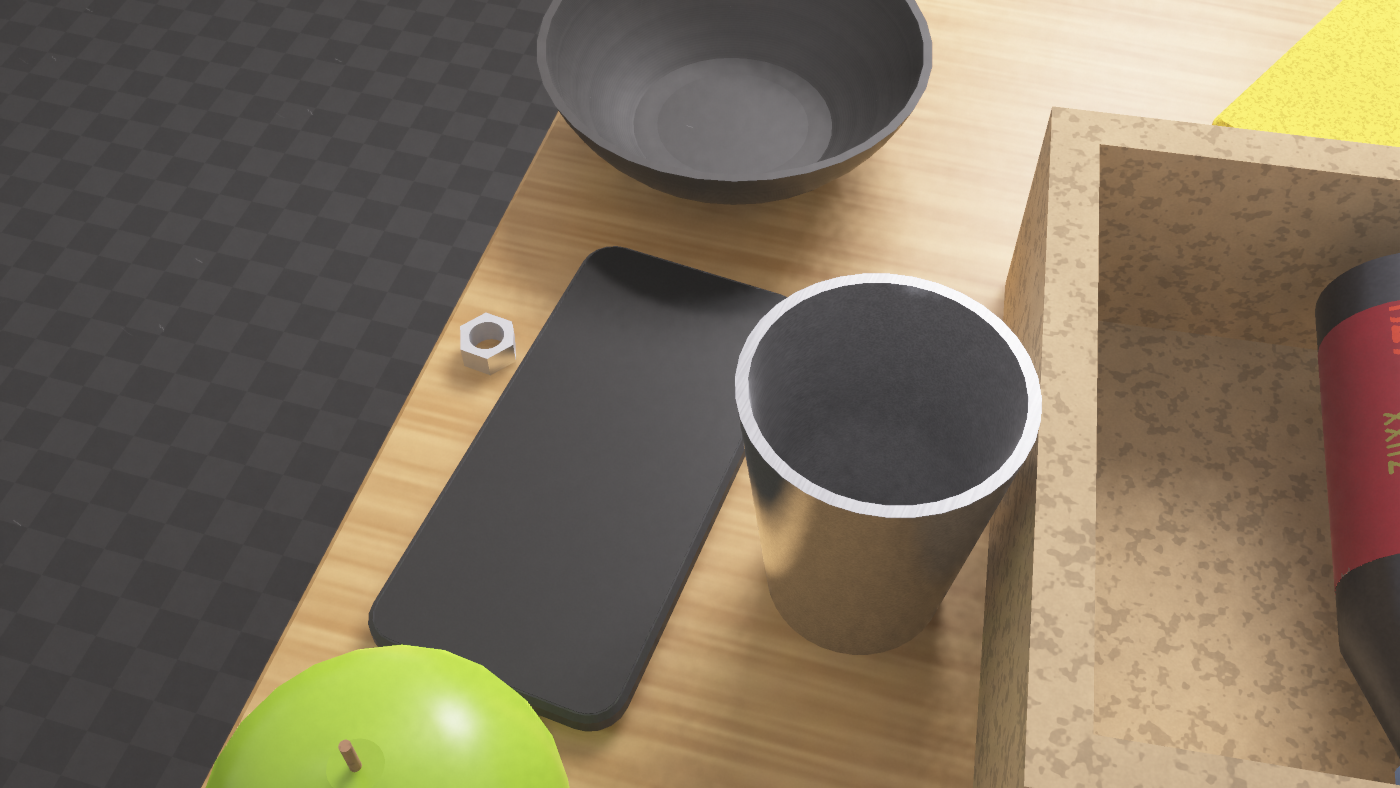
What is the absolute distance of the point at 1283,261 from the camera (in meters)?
0.399

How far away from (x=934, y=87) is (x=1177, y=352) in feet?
0.463

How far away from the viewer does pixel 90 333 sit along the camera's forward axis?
1437 millimetres

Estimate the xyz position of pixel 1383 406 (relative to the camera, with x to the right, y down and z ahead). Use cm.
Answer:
(17.0, 0.3, 34.3)

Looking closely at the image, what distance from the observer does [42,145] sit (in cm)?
160.8

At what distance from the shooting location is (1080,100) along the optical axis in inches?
19.65

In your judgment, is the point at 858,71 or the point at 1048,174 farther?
the point at 858,71

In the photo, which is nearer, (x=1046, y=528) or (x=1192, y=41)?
(x=1046, y=528)

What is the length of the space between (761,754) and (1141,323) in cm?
18.5

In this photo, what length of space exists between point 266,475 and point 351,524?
99.2 cm

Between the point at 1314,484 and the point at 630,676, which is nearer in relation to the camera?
the point at 630,676

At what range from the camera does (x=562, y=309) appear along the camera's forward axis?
0.429 meters

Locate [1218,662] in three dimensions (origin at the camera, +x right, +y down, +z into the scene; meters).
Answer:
(0.137, 0.071, 0.362)

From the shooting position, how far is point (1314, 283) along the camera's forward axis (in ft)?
1.324

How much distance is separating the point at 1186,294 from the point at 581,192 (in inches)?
7.87

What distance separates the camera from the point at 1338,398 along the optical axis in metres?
0.358

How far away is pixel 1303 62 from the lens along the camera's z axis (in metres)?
0.453
